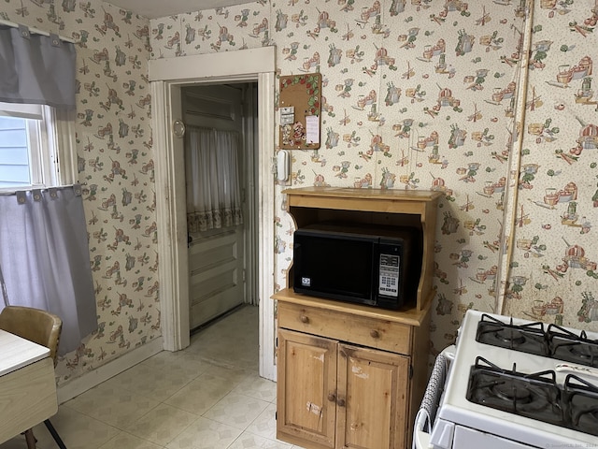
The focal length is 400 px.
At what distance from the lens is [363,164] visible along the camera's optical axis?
7.45 feet

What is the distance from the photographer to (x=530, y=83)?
1687 mm

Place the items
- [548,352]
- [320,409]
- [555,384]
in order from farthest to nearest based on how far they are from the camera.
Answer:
[320,409] → [548,352] → [555,384]

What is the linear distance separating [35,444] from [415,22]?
2.74 meters

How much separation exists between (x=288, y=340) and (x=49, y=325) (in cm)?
112

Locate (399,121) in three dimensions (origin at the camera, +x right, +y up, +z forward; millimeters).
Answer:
(536, 551, 2154)

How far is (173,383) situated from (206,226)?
50.9 inches

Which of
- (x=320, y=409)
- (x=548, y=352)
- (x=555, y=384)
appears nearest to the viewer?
(x=555, y=384)

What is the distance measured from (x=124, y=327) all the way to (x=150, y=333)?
26 cm

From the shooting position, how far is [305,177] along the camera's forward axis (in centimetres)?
245

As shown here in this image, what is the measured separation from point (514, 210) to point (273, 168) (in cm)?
137

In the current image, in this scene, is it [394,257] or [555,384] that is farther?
[394,257]

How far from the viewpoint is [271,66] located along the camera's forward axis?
2.43 meters

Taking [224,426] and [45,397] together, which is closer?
[45,397]

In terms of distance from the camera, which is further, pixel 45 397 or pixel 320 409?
pixel 320 409

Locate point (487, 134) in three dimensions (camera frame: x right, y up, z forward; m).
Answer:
(0.92, 0.44, 1.97)

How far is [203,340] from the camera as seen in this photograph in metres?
3.34

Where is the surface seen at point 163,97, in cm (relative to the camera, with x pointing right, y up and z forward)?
(-95, 89, 283)

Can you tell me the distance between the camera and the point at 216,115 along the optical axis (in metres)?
3.55

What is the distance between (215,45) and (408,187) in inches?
60.8

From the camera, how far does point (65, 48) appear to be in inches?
87.4

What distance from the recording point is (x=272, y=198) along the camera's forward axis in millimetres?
2568

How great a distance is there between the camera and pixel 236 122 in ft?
12.6
